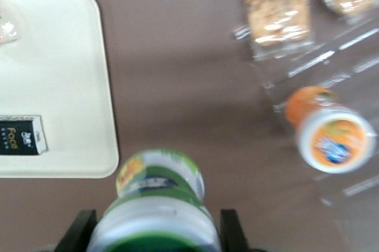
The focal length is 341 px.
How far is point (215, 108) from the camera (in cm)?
45.6
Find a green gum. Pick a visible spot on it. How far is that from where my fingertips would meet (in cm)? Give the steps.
Where the fingertips would meet: at (160, 222), depth ≈ 15.5 cm
Green gum: at (153, 246), depth ≈ 12.0 cm
Forward = object depth - fingertip depth = 12.0 - 15.5 = -3.5 cm
Right of the fingertips ≈ 0.0 cm
Down from the fingertips ≈ -0.3 cm
Total distance = √(forward² + right² + down²) = √((-3.5)² + 0.0² + (-0.3)²) = 3.5 cm
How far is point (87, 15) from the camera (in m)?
0.434
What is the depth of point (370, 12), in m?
0.397
